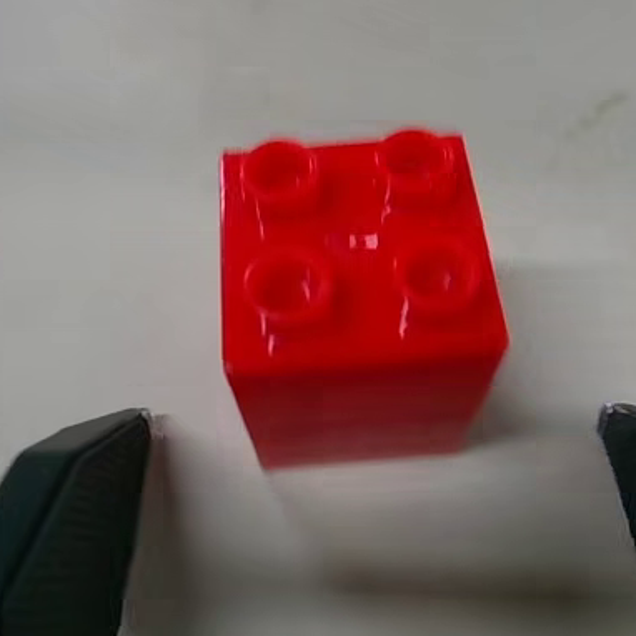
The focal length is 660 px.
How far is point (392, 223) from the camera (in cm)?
8.1
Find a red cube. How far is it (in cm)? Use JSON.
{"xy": [365, 333], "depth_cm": 7.6}
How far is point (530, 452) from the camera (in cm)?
9.9
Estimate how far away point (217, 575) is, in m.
0.09
